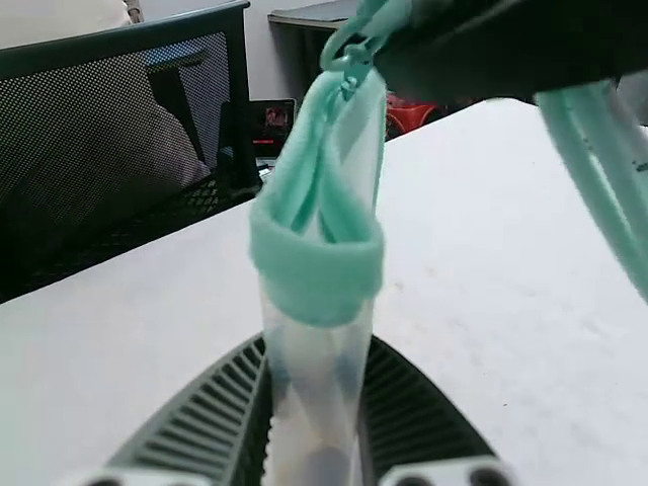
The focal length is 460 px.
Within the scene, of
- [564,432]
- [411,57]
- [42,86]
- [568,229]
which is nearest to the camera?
[411,57]

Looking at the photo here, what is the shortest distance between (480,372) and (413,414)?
0.233 meters

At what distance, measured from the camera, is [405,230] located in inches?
17.91

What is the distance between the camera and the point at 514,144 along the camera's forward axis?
0.573m

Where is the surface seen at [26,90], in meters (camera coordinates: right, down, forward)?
(-0.371, -0.192, 0.570)

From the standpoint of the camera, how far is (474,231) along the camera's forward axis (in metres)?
0.433

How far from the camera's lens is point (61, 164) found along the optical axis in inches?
25.17

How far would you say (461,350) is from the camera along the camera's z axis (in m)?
0.318

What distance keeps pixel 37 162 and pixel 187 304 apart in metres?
0.378

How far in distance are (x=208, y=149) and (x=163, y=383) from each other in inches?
19.20

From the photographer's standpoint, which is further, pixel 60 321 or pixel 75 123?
pixel 75 123

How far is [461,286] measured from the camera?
372 mm

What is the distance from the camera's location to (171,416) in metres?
0.090

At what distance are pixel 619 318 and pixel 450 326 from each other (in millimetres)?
114

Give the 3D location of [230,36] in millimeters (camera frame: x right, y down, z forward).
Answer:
(-139, -307, 677)

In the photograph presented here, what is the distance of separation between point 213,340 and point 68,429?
11.4 centimetres

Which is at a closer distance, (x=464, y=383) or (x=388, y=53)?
(x=388, y=53)

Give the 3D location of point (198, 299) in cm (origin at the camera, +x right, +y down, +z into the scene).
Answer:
(-11.5, 5.0, 41.9)

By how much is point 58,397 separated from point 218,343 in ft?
0.409

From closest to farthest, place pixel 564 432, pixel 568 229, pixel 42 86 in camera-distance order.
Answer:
pixel 564 432
pixel 568 229
pixel 42 86

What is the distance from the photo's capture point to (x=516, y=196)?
47.0 centimetres

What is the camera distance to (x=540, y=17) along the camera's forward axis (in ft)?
0.243

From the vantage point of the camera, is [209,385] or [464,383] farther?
[464,383]
